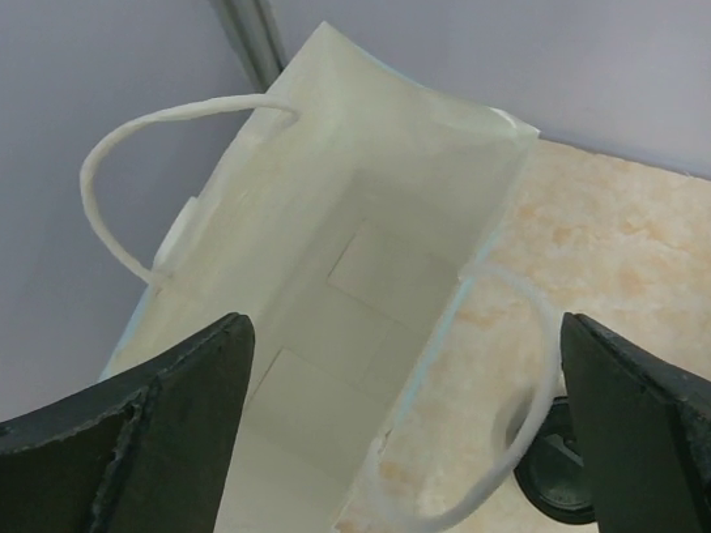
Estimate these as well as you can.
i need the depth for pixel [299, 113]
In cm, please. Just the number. 28.2
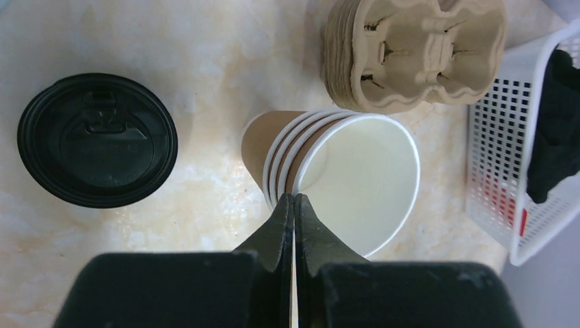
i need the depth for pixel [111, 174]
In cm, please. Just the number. 21.9
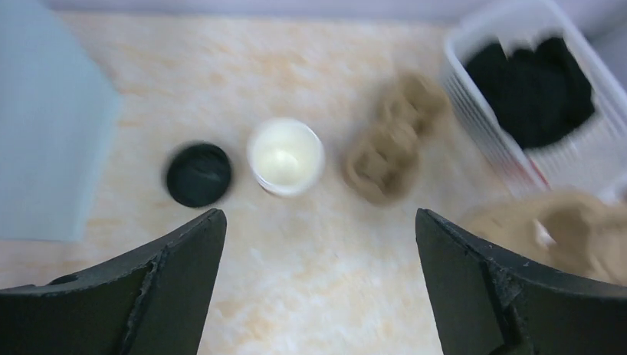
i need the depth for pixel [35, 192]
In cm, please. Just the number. 33.3
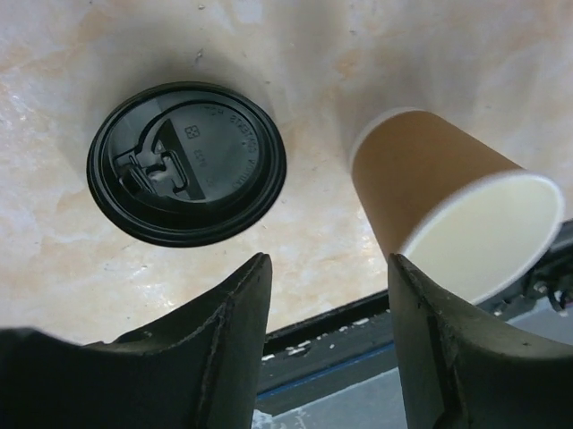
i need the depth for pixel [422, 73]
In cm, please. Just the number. 20.8
